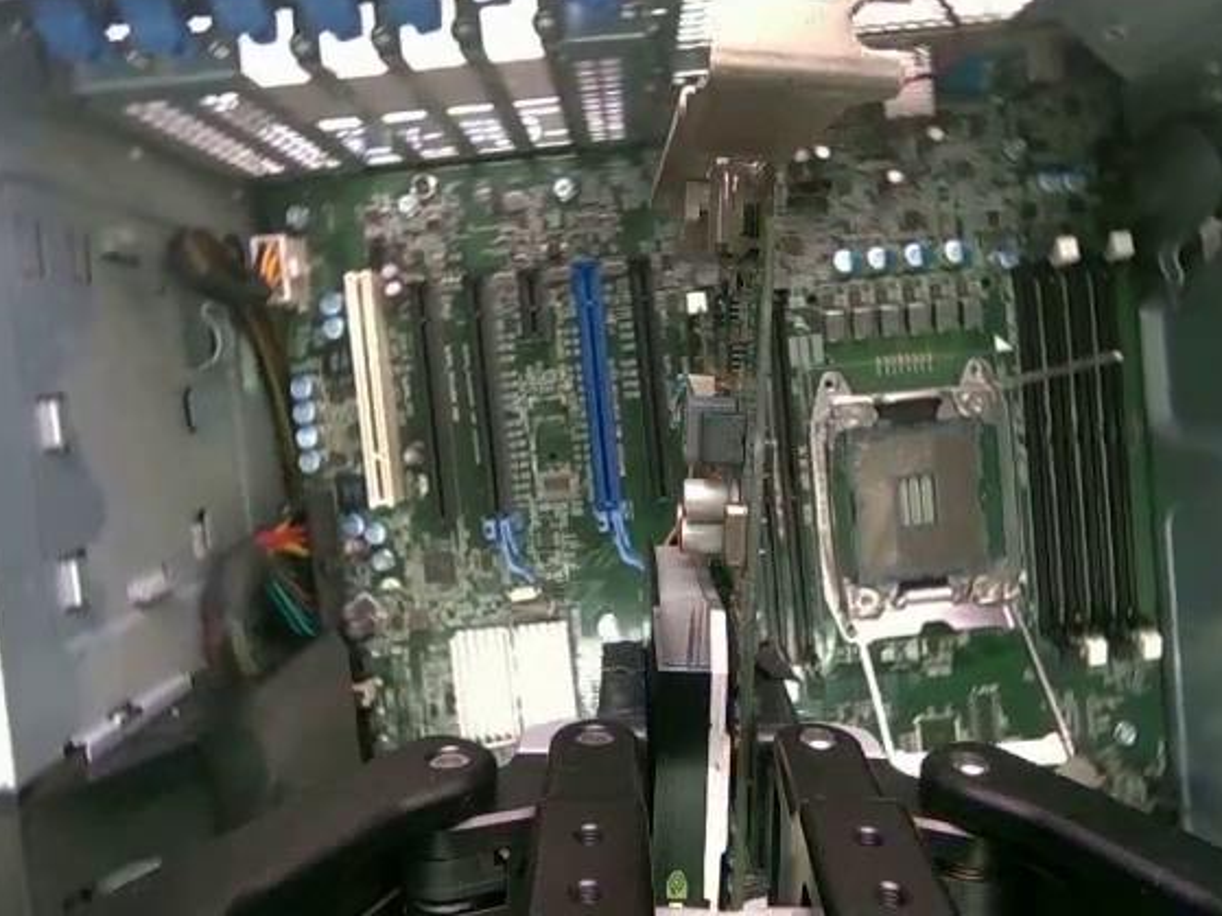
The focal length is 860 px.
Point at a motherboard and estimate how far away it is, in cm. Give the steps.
Location: (503, 324)
Endpoints: (339, 518), (1144, 420)
Apparent span = √((1144 - 339)² + (518 - 420)²) = 811 px
Real span ≈ 30.7 cm
Depth = focal length × real span / apparent span = 860 × 30.7 / 811 = 32.6 cm
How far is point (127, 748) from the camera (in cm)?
20.7
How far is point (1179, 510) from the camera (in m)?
0.314
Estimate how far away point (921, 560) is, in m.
0.325
